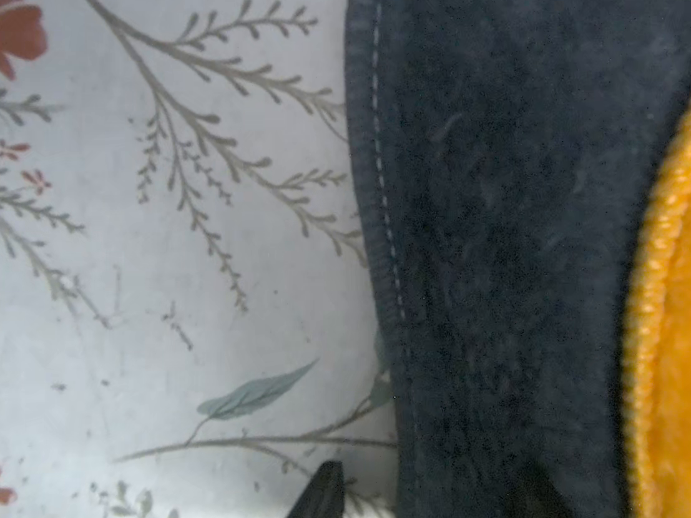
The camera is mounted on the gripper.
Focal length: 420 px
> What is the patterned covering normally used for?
Covering and protecting a table.
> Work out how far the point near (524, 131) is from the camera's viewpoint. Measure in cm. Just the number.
8.1
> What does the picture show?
A dark grey fabric item with a stitched edge lies on a pale surface with a floral print, next to a bright orange-yellow item with a ridged edge.
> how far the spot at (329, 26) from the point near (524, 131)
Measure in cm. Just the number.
4.6
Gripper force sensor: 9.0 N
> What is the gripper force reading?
The gripper force reading is 9.0 N.
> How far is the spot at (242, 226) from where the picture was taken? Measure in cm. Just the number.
9.8
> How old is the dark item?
Can't tell from the photo.
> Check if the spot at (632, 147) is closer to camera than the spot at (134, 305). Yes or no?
Yes.
